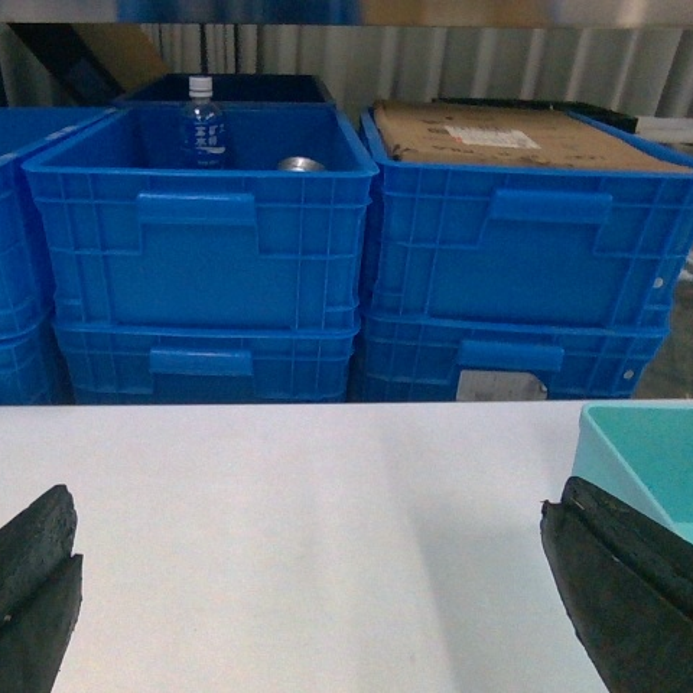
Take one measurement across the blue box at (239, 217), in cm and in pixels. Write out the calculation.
Actual size: about 29.1 cm
Endpoints: (43, 216), (362, 219)
Size in the image = sqrt((362 - 43)^2 + (219 - 216)^2) = 319 px
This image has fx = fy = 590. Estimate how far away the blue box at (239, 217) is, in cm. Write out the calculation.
Distance from the camera = focal length * actual size / size in the image = 590 * 29.1 / 319 = 53.8 cm
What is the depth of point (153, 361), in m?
0.590
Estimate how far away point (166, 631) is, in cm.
35.9
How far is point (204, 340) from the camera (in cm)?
59.0
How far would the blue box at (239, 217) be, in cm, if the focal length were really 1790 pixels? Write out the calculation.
Distance from the camera = focal length * actual size / size in the image = 1790 * 29.1 / 319 = 163.3 cm
